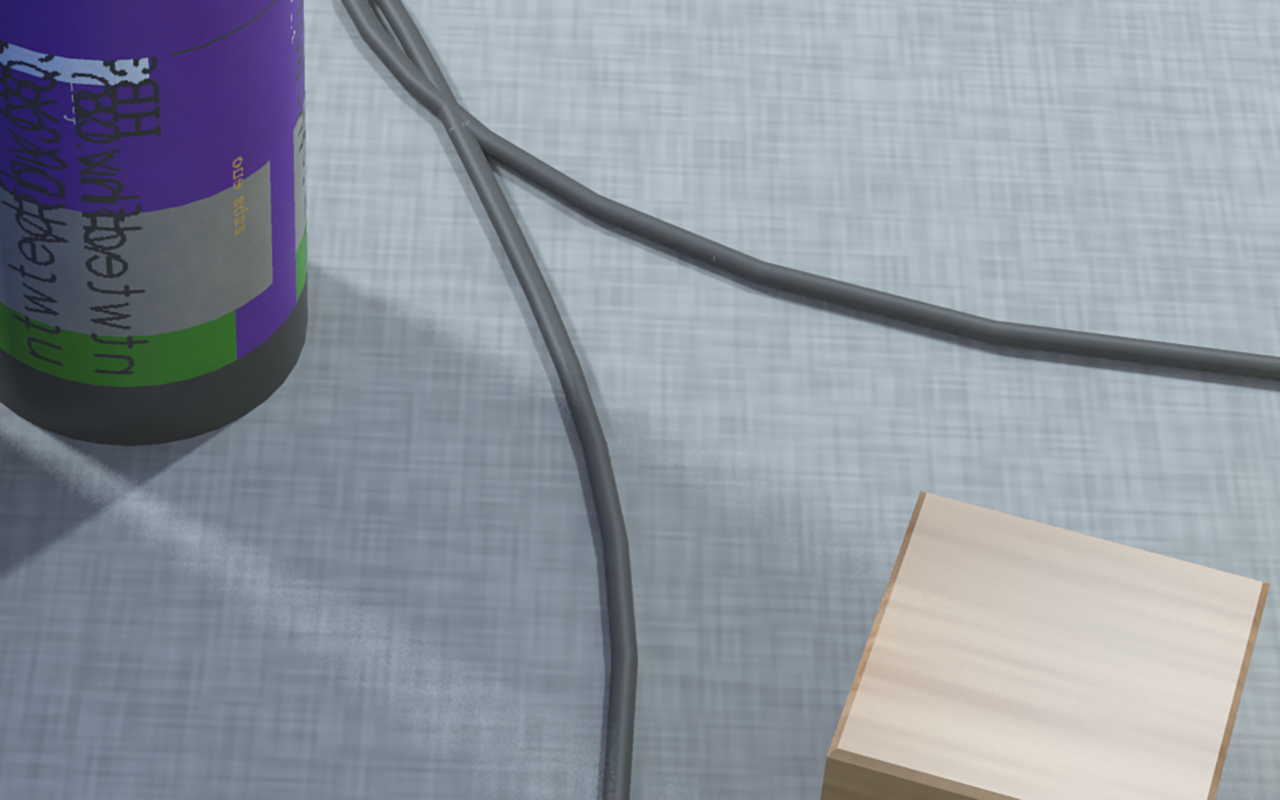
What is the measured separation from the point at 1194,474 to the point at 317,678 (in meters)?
0.160

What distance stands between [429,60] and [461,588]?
0.424 ft

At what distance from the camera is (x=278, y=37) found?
1.948 feet

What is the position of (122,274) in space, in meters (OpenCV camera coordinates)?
(-0.086, -0.021, 0.609)

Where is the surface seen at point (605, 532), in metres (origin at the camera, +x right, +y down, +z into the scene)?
(-0.006, 0.023, 0.627)

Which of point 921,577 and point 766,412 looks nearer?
point 921,577

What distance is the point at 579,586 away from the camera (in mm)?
623

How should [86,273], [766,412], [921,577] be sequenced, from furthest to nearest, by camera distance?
[766,412] > [86,273] > [921,577]

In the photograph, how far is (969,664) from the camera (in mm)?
544

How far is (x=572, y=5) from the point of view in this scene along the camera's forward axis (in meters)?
0.726

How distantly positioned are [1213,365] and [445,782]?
0.546 ft

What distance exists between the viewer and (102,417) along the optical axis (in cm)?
63.4

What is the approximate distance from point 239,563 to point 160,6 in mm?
103

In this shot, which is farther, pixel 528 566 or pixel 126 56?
pixel 528 566

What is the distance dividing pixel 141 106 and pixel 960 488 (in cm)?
16.0

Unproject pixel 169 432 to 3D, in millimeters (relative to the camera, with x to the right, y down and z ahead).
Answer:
(-82, 6, 638)

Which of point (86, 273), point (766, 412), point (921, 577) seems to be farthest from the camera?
point (766, 412)

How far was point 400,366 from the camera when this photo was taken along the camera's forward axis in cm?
65.6

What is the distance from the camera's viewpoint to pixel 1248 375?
664mm

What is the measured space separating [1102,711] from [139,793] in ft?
0.513

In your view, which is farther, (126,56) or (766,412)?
(766,412)

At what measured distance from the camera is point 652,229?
678 millimetres

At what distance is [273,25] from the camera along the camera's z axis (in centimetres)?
59.0
